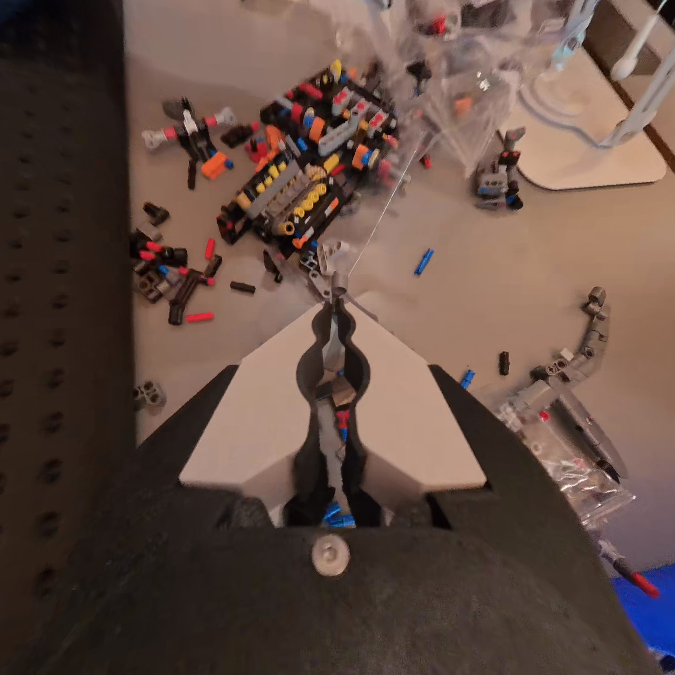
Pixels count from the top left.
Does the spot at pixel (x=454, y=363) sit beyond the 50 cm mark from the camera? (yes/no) No
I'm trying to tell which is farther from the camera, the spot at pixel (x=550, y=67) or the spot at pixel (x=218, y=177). The spot at pixel (x=550, y=67)
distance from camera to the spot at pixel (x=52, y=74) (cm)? About 22.6 cm
